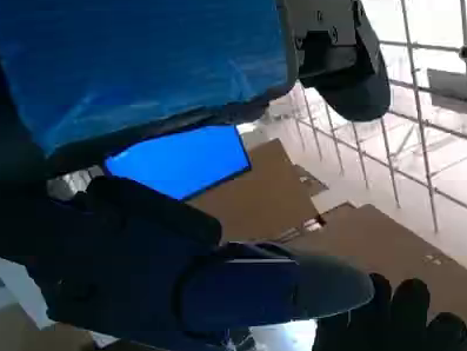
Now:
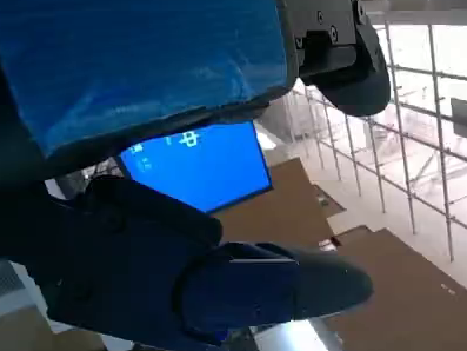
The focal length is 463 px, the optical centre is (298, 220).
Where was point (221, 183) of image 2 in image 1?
[199, 166]
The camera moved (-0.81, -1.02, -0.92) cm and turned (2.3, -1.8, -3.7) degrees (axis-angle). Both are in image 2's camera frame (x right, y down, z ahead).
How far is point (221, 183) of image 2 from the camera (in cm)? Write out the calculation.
In image 1: (199, 166)
Lens distortion: small
Corrected for the turn = (199, 166) rotated by (-2.3, 1.8, 3.7) degrees = (218, 179)
Parallax in y = 179 − 183 = -4 px, too small to triangulate
Estimated depth ≈ 122.8 cm
